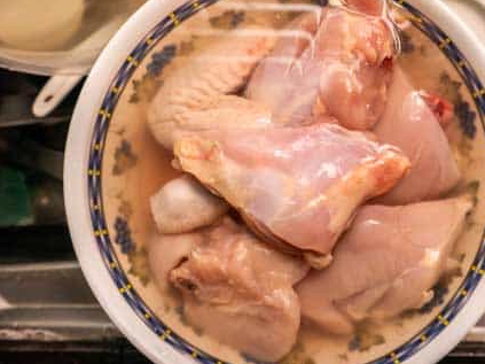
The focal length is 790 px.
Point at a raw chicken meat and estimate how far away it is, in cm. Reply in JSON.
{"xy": [292, 179], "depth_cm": 35.6}
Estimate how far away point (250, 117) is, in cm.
37.4
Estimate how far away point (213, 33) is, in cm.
38.7
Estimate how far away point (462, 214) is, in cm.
37.4
